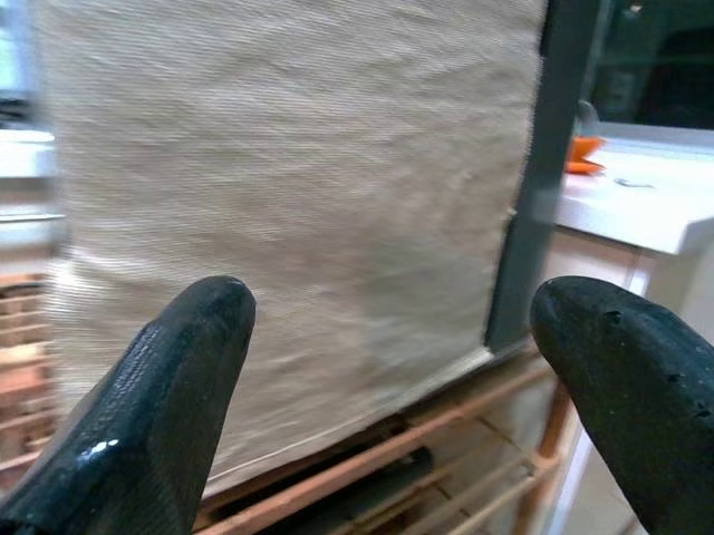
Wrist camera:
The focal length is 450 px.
Q: What distance is point <420, 321> from the camera at? Answer in a sentence.
A: Looking through the camera, point <420, 321> is about 0.329 meters away.
Q: What distance is point <380, 439> from the camera at? Answer in a sentence.
A: Looking through the camera, point <380, 439> is about 0.359 meters away.
Q: What distance is point <348, 185> from the camera at? Answer in a sentence.
A: Looking through the camera, point <348, 185> is about 0.253 meters away.
Q: What distance is point <385, 266> from the camera at? Answer in a sentence.
A: Looking through the camera, point <385, 266> is about 0.289 meters away.
